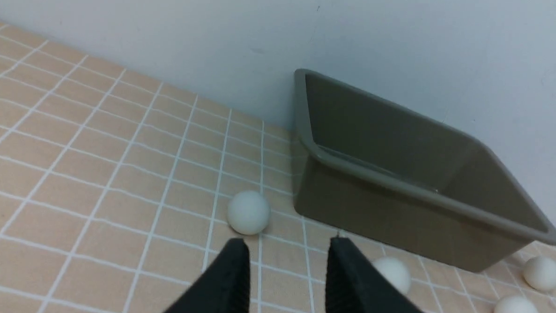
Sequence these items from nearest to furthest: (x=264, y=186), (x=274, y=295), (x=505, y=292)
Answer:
1. (x=274, y=295)
2. (x=264, y=186)
3. (x=505, y=292)

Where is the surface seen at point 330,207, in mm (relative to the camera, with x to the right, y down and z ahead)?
(55, 54, 441)

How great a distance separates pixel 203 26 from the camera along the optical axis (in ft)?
1.730

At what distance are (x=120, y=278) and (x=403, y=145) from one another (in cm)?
41.8

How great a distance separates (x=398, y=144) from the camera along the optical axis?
1.933 ft

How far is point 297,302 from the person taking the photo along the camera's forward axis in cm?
35.6

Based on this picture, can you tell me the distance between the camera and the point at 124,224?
13.67 inches

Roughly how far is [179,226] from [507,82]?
0.468m

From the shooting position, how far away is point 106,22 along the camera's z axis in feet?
1.727

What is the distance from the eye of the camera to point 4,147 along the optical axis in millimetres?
359

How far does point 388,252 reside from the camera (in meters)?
0.467

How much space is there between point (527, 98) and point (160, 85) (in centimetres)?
49.5

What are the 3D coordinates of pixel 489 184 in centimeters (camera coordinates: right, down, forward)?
(27.8, 3.7, 55.7)

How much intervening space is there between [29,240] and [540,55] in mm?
600

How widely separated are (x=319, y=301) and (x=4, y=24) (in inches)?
19.23

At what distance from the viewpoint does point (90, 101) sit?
1.524 ft

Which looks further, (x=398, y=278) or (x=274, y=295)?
(x=398, y=278)

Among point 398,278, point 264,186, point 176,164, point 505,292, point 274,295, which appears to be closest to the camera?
point 274,295

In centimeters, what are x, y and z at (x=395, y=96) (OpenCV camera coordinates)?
(16.1, -8.1, 57.8)

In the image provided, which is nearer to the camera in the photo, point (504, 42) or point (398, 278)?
point (398, 278)

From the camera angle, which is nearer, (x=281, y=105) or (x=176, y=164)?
(x=176, y=164)

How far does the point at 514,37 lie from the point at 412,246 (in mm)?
297

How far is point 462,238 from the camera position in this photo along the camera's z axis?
1.487ft
